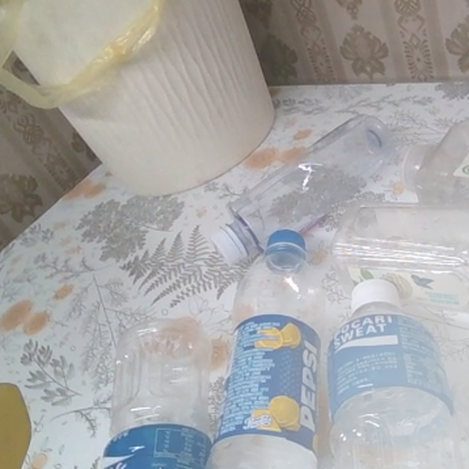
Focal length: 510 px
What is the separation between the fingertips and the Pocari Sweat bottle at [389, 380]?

roughly 17.0 cm

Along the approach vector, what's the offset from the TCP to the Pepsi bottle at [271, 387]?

roughly 13.9 cm

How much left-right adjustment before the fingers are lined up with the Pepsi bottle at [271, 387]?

left: 0.2 cm

